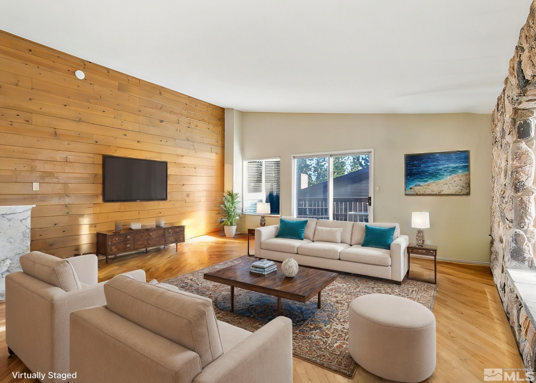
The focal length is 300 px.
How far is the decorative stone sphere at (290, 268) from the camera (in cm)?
307.4
